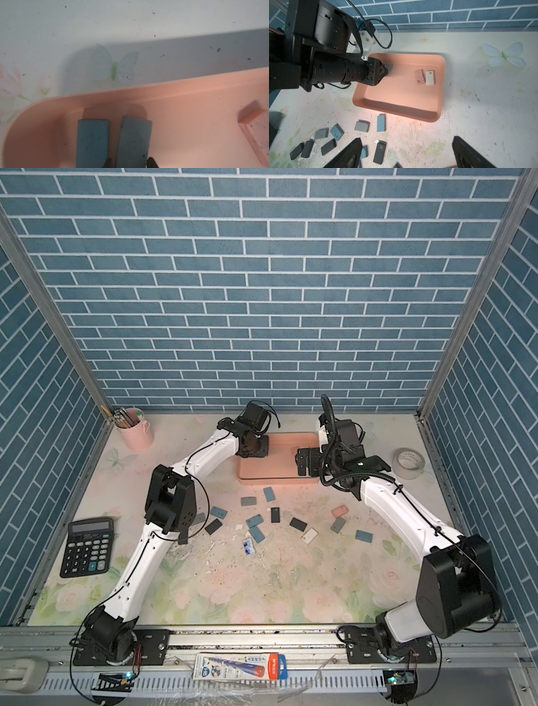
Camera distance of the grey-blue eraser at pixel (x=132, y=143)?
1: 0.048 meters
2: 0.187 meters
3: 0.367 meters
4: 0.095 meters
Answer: 4
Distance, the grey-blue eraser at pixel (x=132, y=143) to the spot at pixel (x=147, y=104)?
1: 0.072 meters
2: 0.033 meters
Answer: 2
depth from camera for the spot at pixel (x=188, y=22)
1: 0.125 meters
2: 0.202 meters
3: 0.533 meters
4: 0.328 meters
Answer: 1
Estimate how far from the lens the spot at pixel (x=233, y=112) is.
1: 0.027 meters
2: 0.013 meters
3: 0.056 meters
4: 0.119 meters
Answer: 4
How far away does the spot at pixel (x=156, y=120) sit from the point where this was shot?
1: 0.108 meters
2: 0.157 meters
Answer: 1
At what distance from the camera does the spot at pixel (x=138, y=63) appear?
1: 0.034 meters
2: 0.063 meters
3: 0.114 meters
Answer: 3
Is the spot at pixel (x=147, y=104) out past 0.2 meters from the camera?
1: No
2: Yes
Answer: 1
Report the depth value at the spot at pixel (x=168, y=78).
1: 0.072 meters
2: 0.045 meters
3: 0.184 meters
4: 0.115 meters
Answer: 4
